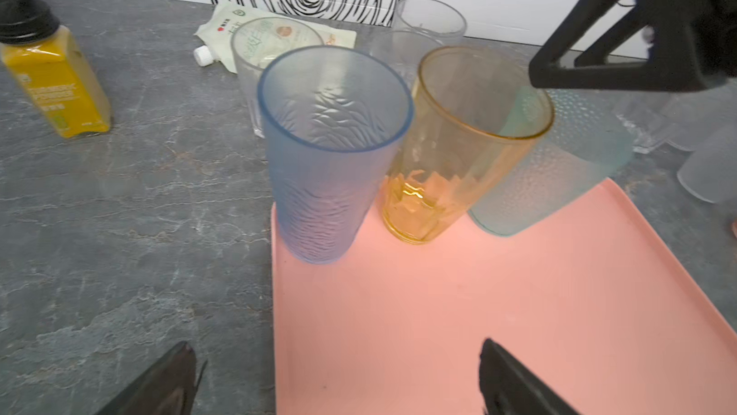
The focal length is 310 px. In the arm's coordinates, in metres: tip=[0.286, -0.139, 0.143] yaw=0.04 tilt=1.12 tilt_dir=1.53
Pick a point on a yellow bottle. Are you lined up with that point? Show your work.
Yellow bottle: pixel (40, 52)
Going straight down, the gripper lands at: (302, 397)
Offset right in the picture ≈ -0.217 m
Offset up in the picture ≈ 0.202 m
Picture right, in the arm's axes = (cos(yaw), sin(yaw)) = (cos(0.04), sin(0.04)) = (0.999, 0.040)
Picture up, in the arm's axes = (-sin(yaw), cos(yaw)) = (-0.040, 0.999)
Move = offset right · picture right + offset up · picture up = -0.217 · (0.999, 0.040) + 0.202 · (-0.040, 0.999) = (-0.225, 0.193) m
New position = tip + move = (0.286, -0.139) + (-0.225, 0.193) = (0.061, 0.054) m
Distance to move = √((-0.225)² + 0.193²) = 0.296 m
Lined up (within 0.02 m)? 0.296 ≥ 0.02, so no
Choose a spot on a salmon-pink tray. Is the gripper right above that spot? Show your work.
Salmon-pink tray: pixel (581, 293)
Going straight down, the gripper lands at: (302, 397)
Offset right in the picture ≈ 0.244 m
Offset up in the picture ≈ 0.071 m
Picture right, in the arm's axes = (cos(yaw), sin(yaw)) = (cos(0.04), sin(0.04)) = (0.999, 0.040)
Picture up, in the arm's axes = (-sin(yaw), cos(yaw)) = (-0.040, 0.999)
Move = offset right · picture right + offset up · picture up = 0.244 · (0.999, 0.040) + 0.071 · (-0.040, 0.999) = (0.241, 0.081) m
New position = tip + move = (0.286, -0.139) + (0.241, 0.081) = (0.527, -0.058) m
Distance to move = √(0.241² + 0.081²) = 0.254 m
Lined up (within 0.02 m)? 0.254 ≥ 0.02, so no
